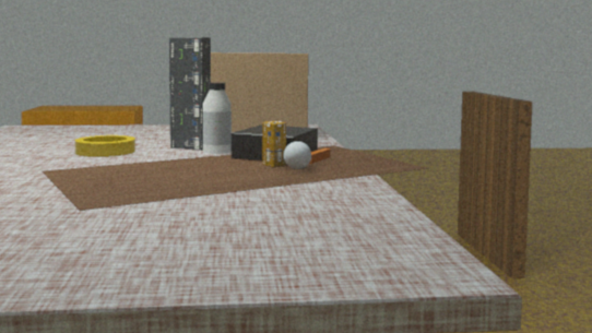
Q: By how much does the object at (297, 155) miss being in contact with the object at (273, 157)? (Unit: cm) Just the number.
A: 1
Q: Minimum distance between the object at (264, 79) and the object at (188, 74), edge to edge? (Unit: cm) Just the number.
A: 13
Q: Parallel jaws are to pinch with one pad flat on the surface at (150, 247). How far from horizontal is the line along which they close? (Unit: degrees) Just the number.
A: 90
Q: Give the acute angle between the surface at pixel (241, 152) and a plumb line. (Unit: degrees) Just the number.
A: 0
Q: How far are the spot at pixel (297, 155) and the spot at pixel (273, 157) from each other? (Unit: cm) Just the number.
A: 5
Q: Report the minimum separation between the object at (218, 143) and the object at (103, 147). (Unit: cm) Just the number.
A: 12
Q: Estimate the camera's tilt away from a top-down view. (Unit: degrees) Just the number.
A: 79
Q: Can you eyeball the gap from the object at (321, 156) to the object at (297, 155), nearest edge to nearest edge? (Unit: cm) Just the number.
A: 3
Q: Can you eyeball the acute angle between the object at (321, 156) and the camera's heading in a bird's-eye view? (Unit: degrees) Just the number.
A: 29
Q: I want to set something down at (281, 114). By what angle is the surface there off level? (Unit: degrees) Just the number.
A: 90
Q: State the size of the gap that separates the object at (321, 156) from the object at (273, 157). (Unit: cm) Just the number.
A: 4
